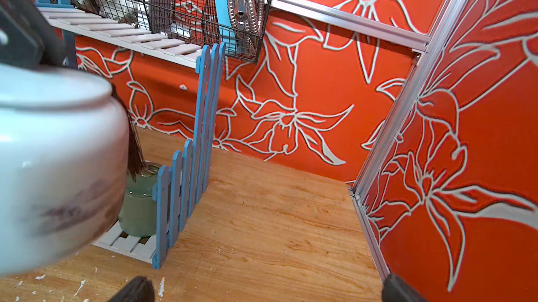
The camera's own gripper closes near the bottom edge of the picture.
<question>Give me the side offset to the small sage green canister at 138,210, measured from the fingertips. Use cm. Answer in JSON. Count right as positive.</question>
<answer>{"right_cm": -19.1}</answer>
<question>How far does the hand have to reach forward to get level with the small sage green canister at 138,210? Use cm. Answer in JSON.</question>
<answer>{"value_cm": 21.8}</answer>
